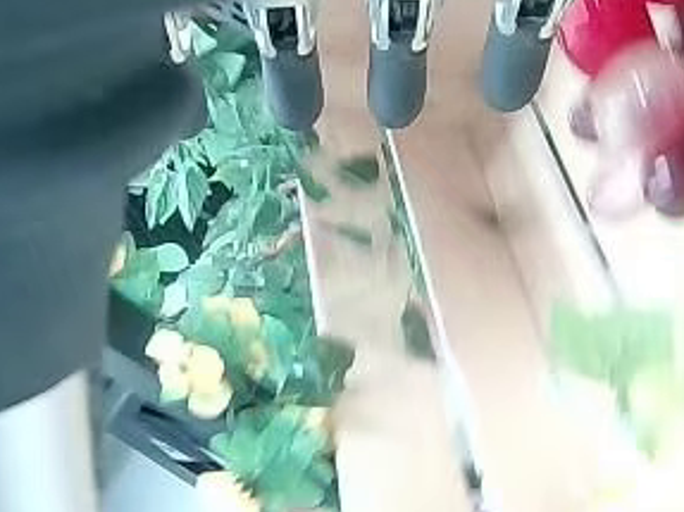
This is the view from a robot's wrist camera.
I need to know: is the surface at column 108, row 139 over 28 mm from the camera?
Yes
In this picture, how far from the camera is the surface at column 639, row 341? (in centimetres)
24.6 cm
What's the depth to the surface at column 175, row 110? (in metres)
0.072 m
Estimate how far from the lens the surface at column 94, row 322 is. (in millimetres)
84 mm
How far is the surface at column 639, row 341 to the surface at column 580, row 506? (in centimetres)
5.8 cm
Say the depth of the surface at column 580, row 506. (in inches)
9.9 in
